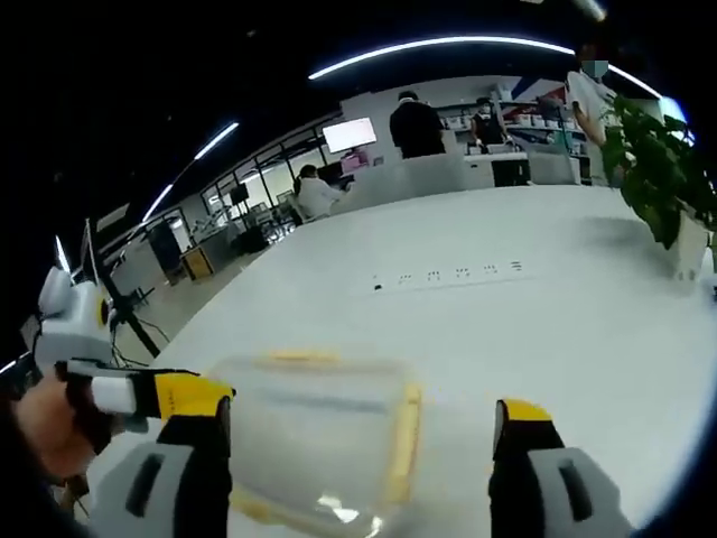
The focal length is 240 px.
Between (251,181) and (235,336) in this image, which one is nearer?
(235,336)

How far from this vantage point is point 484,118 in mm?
2651

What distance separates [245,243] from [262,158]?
2.304 m

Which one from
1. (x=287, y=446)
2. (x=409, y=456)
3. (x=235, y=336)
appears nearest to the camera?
(x=409, y=456)

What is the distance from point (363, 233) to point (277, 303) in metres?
0.312

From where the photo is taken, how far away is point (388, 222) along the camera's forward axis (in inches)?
25.45

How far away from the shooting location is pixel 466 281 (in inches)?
11.78

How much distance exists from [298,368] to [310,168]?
250.3 cm

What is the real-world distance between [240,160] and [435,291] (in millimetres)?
6531

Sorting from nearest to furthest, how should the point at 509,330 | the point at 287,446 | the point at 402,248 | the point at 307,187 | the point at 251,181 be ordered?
the point at 287,446 → the point at 509,330 → the point at 402,248 → the point at 307,187 → the point at 251,181

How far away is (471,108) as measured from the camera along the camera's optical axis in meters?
3.175

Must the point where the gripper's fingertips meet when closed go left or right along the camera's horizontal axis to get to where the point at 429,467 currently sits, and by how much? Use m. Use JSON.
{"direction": "right", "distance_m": 0.037}

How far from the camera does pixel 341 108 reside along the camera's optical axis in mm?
4062

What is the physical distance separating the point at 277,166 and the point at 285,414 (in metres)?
6.057

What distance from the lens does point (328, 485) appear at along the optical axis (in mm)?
129

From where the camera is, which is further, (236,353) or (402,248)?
(402,248)

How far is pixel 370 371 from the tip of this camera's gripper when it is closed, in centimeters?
9.9

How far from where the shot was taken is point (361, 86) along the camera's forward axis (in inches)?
137.09

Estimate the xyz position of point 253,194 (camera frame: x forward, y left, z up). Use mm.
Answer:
(5176, 2676, 2341)

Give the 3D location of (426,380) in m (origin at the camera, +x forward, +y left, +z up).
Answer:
(0.193, -0.059, -0.083)

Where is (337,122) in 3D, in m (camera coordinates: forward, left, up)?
(4.406, 0.510, 3.756)

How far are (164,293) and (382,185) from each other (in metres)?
6.618

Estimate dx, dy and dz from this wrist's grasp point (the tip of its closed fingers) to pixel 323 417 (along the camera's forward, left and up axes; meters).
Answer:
(0.061, 0.045, -0.062)

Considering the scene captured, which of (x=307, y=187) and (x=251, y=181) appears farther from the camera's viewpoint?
(x=251, y=181)

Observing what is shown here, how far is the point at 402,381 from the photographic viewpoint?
200 millimetres

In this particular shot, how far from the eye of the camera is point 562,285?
0.720 feet

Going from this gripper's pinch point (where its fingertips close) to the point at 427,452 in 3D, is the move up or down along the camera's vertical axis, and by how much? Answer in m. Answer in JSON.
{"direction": "down", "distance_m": 0.064}
